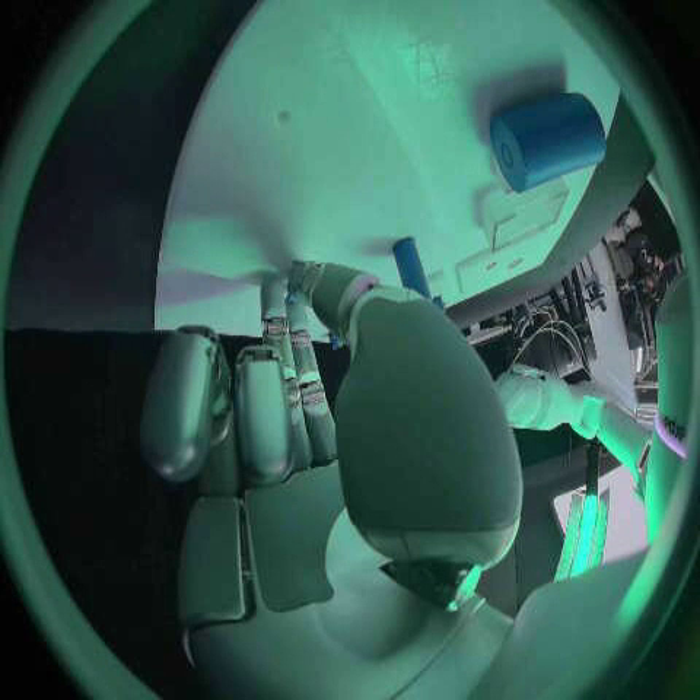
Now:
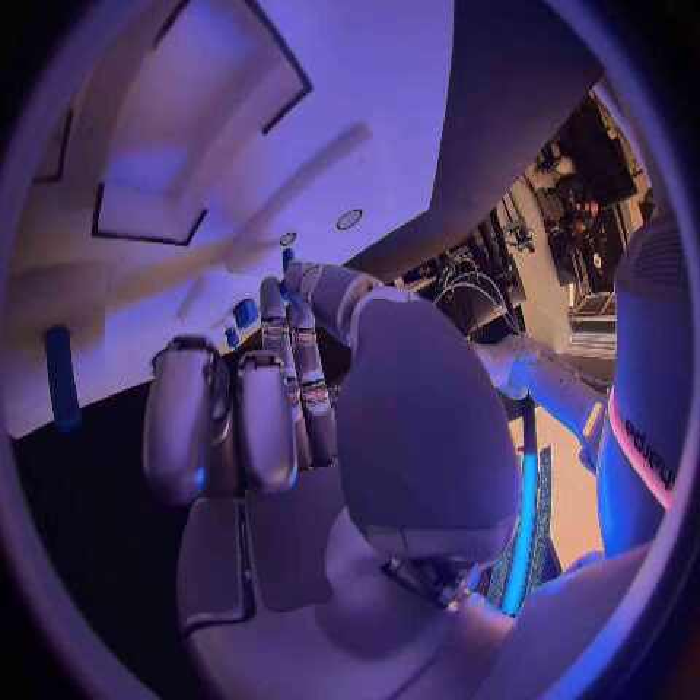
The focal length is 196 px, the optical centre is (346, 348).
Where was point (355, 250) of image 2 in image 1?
[495, 283]
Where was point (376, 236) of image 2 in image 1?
[509, 277]
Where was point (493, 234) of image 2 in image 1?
[573, 287]
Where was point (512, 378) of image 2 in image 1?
[585, 418]
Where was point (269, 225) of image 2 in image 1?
[491, 254]
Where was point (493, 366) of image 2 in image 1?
[570, 401]
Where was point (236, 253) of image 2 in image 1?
[468, 263]
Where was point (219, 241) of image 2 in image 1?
[471, 252]
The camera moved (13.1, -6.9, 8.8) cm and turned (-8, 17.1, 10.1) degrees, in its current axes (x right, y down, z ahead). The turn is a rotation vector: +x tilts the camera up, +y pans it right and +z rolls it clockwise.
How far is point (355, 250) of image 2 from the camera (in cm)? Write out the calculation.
Same point in image 1: (495, 283)
Lens distortion: too large to triangulate
Depth ≈ 22.2 cm
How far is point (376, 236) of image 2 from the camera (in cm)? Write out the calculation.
Same point in image 1: (509, 277)
Lens distortion: too large to triangulate
Depth ≈ 22.0 cm
